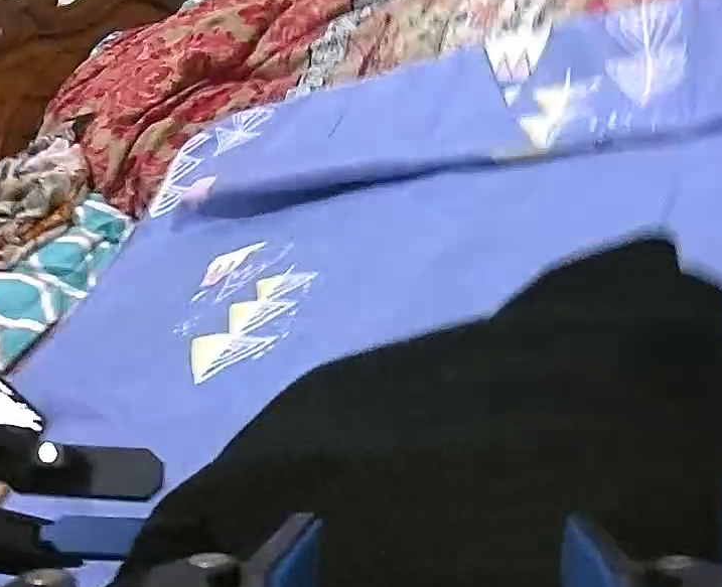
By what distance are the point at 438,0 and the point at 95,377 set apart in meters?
0.54

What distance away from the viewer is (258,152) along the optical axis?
882 millimetres

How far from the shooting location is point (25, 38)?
4.385 ft

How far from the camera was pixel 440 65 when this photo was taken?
0.73 m

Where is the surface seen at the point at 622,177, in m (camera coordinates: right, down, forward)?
(0.177, -0.082, 0.493)

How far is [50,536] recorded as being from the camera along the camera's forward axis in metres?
0.28

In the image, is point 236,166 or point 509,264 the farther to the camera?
point 236,166

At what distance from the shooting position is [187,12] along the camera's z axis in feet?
4.23

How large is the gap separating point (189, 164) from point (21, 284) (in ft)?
0.92

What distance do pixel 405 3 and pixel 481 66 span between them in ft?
0.75

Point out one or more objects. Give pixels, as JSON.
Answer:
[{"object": "pants", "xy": [509, 431]}]

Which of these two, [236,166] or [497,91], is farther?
[236,166]

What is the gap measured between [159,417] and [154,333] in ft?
0.53

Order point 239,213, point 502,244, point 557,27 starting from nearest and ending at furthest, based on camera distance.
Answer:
point 502,244 → point 557,27 → point 239,213

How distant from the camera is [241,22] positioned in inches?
43.80

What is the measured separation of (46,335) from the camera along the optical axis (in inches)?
35.75

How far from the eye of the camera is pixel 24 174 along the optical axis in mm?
1085

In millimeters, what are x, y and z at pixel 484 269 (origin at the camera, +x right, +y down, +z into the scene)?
(79, -16, 479)
